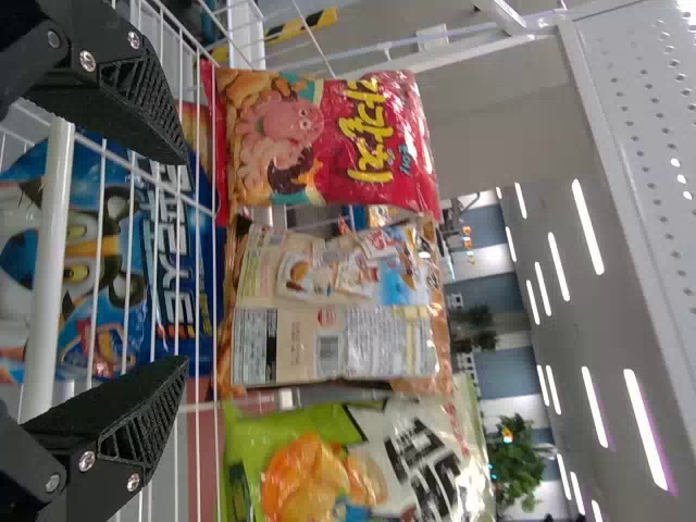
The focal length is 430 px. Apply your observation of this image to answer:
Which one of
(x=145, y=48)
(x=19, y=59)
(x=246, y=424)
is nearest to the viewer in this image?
(x=19, y=59)

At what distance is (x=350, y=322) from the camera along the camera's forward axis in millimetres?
356

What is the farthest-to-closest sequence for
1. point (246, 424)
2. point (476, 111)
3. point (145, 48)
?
point (476, 111) → point (246, 424) → point (145, 48)

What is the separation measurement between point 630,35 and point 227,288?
45.4 centimetres

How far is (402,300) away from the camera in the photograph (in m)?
0.37

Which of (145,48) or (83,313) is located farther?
(83,313)

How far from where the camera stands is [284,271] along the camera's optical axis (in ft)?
1.18

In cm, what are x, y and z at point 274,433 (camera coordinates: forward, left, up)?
(32.8, 6.0, -13.5)

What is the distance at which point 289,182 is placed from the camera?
38.6cm

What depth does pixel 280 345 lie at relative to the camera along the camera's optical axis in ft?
1.15

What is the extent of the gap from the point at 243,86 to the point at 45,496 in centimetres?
38.0

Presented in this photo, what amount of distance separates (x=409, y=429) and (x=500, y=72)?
1507mm

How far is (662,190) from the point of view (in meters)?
0.37

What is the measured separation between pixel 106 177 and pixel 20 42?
33.0 centimetres

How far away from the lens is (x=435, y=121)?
5.294 ft

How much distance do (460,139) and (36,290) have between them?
5.545 ft

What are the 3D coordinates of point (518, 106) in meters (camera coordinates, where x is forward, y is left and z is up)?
(1.550, -0.601, 0.556)

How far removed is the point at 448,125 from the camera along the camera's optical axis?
1634 millimetres

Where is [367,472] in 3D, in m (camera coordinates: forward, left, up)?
(0.335, -0.011, -0.169)

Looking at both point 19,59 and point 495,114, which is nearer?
point 19,59

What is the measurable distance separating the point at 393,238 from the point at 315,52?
1702 mm

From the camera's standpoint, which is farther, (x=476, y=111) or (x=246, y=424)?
(x=476, y=111)

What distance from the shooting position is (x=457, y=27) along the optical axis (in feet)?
5.35
